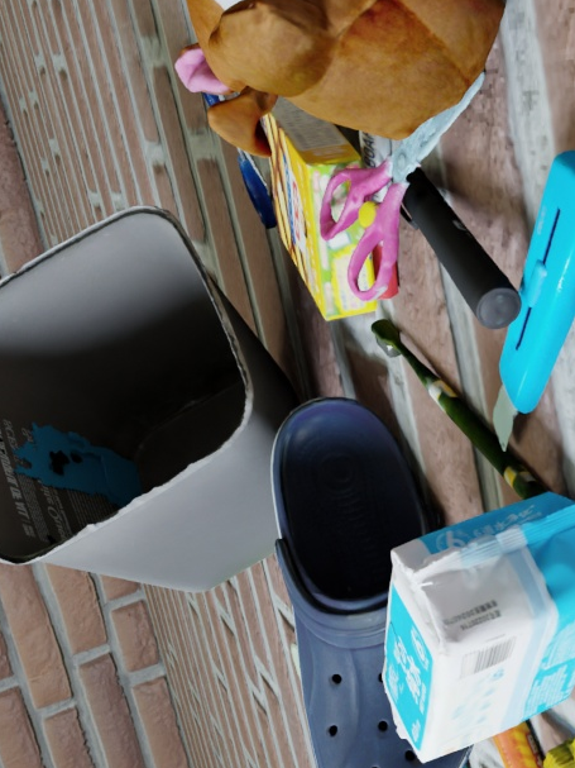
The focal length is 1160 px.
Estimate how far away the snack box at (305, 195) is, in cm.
64.9
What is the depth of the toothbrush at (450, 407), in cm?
60.8
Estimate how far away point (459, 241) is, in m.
0.506
